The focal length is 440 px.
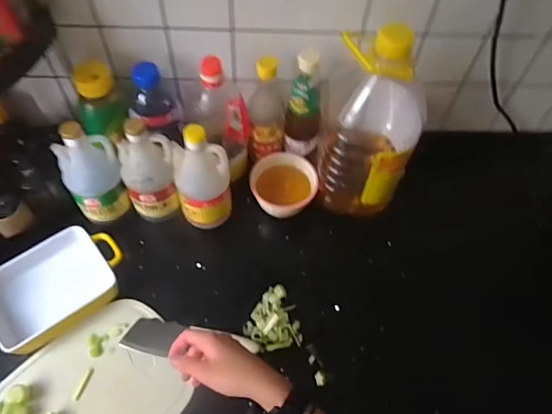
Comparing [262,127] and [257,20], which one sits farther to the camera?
[262,127]

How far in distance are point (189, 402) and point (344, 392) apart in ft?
0.760

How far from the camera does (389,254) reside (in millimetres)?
793

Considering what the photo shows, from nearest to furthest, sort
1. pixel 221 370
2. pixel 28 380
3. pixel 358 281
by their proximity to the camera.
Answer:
pixel 221 370, pixel 28 380, pixel 358 281

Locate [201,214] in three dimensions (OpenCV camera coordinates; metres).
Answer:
(-0.127, 0.013, 0.754)

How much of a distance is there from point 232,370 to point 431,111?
0.674 meters

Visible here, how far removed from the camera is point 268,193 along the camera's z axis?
86.7 centimetres

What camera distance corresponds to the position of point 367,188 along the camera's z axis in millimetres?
727

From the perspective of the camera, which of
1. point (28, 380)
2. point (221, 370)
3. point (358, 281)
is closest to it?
point (221, 370)

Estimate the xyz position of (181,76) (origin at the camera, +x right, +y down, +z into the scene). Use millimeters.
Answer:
(-162, -226, 764)

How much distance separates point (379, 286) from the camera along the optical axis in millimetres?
764

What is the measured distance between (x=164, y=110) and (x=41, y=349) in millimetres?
419

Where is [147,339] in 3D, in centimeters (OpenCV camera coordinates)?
(-20.1, 20.9, 69.7)

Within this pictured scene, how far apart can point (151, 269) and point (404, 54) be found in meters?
0.523

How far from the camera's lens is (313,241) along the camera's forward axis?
2.629 ft

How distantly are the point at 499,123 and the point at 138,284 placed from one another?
0.732m

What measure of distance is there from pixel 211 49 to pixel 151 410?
564 mm

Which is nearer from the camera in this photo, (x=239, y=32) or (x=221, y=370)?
(x=221, y=370)

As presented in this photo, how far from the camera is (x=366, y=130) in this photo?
859 mm

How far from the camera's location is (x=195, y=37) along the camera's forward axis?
0.702m

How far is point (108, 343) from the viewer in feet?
2.260

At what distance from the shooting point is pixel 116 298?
28.55 inches

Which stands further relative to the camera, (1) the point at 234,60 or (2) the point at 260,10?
(1) the point at 234,60
